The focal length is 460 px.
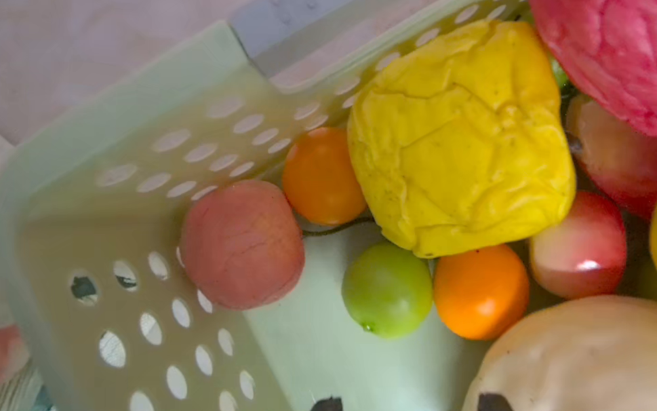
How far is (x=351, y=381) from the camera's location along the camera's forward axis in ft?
0.58

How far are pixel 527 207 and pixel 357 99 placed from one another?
2.29 inches

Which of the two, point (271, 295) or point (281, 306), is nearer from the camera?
point (271, 295)

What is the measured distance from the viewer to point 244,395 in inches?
6.15

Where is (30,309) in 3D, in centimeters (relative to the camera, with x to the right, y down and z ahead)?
(-6.1, 2.0, 10.9)

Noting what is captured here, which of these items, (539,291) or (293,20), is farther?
(539,291)

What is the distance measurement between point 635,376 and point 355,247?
10.0 cm

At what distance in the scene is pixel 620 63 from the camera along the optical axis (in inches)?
3.54

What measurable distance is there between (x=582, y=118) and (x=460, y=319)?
0.241 ft

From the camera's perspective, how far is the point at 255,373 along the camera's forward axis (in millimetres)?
169

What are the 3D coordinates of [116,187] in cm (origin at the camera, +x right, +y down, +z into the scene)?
(-5.2, -0.5, 12.6)

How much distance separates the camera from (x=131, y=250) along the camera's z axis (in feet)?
0.47

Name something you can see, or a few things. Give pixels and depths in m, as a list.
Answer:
- green basket (43, 238): 0.118 m

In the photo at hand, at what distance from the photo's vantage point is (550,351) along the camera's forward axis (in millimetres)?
124

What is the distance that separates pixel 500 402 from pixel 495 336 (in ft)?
0.23

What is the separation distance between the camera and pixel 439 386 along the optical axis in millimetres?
172

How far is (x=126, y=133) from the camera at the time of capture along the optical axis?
0.356ft
